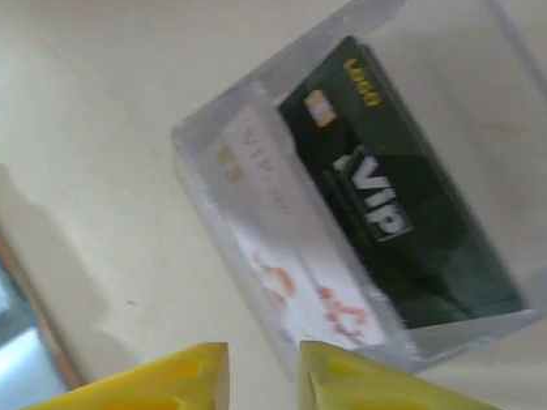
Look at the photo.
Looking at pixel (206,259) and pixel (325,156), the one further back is pixel (206,259).
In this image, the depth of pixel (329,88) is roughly 0.16m.
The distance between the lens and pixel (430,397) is 0.07m.
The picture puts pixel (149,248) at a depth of 0.22m.
